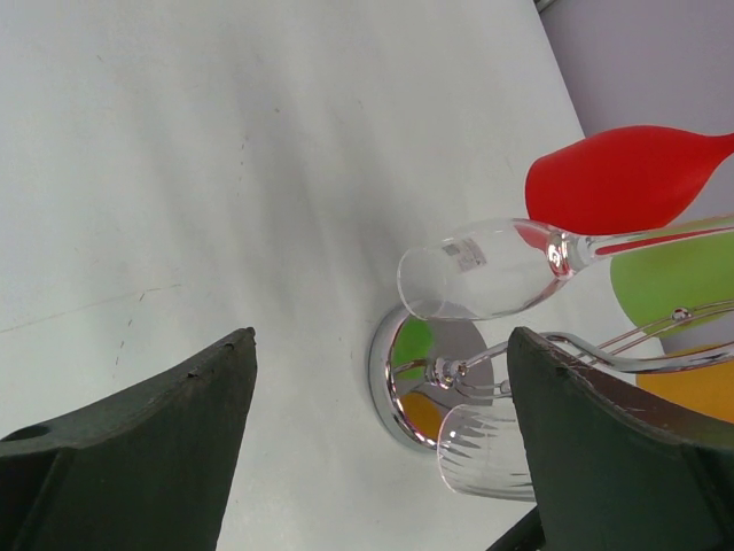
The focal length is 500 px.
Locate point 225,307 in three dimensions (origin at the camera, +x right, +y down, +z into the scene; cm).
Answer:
(-10.8, 2.4, 38.3)

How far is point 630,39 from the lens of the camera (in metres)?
0.777

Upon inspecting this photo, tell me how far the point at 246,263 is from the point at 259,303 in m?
0.034

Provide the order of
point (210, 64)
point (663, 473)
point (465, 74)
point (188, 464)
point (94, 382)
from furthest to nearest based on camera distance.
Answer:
point (465, 74), point (210, 64), point (94, 382), point (188, 464), point (663, 473)

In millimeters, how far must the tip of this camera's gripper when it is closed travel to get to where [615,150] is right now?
242

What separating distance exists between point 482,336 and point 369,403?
0.493 feet

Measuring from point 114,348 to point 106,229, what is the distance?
3.29 inches

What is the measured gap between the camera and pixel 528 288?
266mm

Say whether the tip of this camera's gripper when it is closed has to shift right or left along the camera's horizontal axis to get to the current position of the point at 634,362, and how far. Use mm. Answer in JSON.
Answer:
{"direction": "right", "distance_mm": 160}

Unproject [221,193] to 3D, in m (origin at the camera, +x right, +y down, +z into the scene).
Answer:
(-0.118, -0.067, 0.406)

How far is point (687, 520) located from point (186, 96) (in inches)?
17.19

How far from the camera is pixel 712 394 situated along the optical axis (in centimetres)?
34.8

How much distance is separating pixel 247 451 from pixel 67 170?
234 millimetres

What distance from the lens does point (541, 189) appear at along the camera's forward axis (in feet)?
1.121

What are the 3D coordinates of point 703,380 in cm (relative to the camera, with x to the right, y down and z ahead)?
(25.1, 7.8, 35.5)

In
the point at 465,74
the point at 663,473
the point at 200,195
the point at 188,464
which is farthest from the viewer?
the point at 465,74

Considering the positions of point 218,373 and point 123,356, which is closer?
point 218,373

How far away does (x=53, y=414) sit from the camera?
304 mm

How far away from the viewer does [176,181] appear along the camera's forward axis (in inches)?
15.21

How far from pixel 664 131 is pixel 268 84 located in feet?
1.096

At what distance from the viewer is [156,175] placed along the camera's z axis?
14.93 inches

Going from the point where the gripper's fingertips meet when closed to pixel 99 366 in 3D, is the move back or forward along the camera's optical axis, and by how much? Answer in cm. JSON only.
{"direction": "forward", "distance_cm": 17.5}

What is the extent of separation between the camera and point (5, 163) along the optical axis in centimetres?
32.4

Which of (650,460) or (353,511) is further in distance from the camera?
(353,511)

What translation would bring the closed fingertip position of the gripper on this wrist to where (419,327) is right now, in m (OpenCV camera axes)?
(0.045, 0.030, 0.317)

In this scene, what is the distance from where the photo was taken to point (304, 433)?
39.2cm
